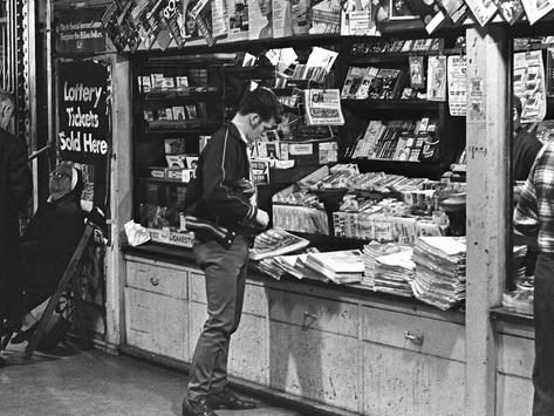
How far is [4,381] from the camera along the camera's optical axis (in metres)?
6.64

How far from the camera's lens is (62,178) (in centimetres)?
731

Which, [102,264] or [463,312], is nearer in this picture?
[463,312]

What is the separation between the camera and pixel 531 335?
4.60 meters

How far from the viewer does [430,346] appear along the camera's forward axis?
199 inches

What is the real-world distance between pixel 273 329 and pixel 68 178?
6.99 feet

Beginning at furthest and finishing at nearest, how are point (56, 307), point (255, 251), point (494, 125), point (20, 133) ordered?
point (20, 133), point (56, 307), point (255, 251), point (494, 125)

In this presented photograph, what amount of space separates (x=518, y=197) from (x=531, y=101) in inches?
29.1

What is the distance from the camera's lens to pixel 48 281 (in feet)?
23.7

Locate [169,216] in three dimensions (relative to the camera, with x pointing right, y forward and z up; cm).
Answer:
(-70, 707, -5)

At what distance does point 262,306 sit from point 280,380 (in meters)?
0.42

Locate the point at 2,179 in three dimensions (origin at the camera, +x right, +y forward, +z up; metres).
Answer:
(-1.73, 6.88, 0.18)

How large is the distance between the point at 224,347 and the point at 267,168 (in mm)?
1287

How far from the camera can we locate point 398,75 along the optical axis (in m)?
7.08

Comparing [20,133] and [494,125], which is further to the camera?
[20,133]

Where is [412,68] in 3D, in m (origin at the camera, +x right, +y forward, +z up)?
(0.88, 6.98, 0.91)

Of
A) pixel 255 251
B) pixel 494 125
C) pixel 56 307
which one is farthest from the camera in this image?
pixel 56 307

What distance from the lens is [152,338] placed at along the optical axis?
692 centimetres

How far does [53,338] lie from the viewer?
23.9 ft

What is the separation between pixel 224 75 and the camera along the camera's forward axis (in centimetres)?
703

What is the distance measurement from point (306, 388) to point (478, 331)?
1309 millimetres

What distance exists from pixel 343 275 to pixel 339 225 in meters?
0.78

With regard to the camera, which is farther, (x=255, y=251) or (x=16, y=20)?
(x=16, y=20)
